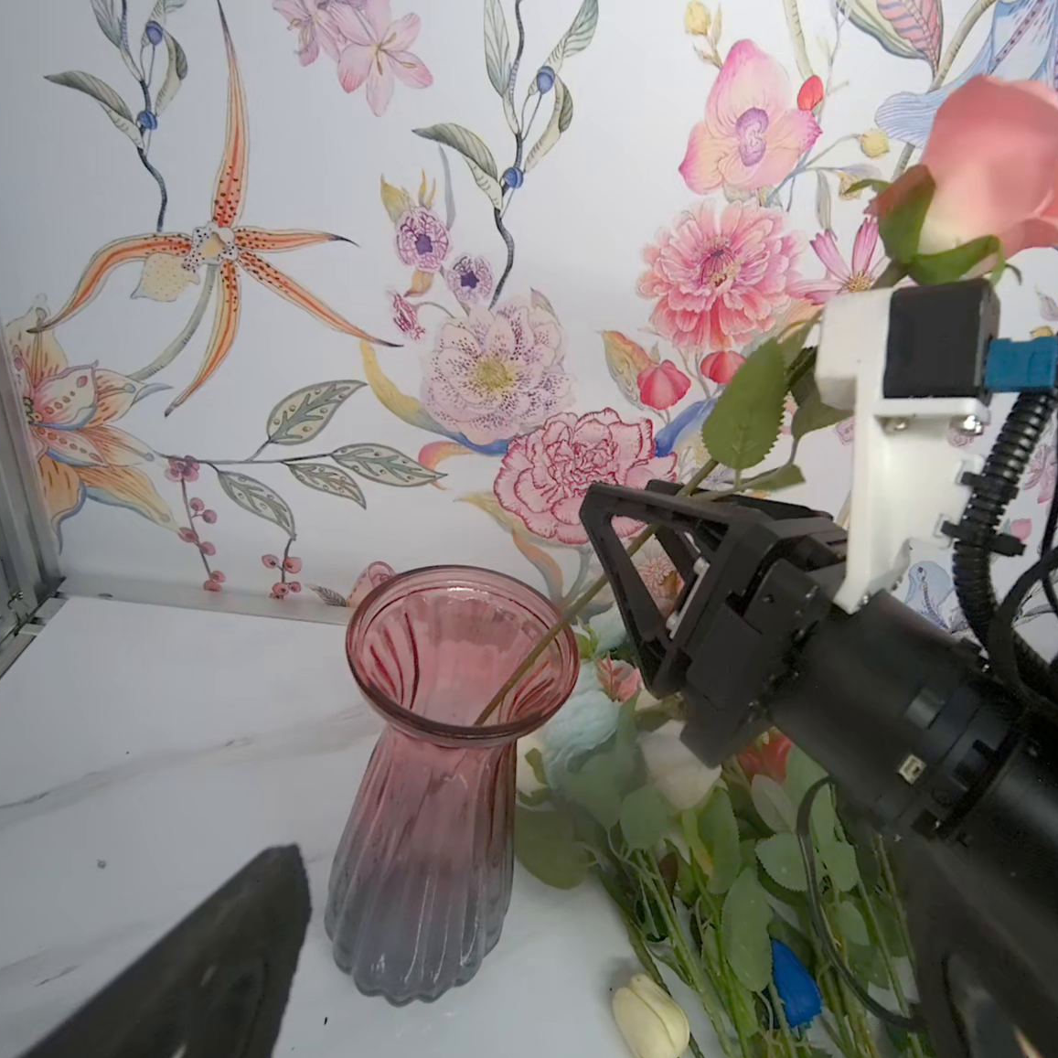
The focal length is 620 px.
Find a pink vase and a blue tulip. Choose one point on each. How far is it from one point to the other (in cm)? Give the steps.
Pink vase: pixel (447, 626), depth: about 29.5 cm
Blue tulip: pixel (795, 985), depth: about 36.4 cm
Offset in the image plane: about 28.1 cm
Depth offset = 36.4 - 29.5 = 6.9 cm
Straight-line distance = sqrt(offset in the image plane^2 + depth offset^2) = sqrt(28.1^2 + 6.9^2) = 28.9 cm
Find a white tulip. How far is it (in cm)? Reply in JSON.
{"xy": [648, 1019], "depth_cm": 33.2}
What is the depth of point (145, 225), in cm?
40.8
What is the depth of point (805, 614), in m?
0.184
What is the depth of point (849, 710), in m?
0.180
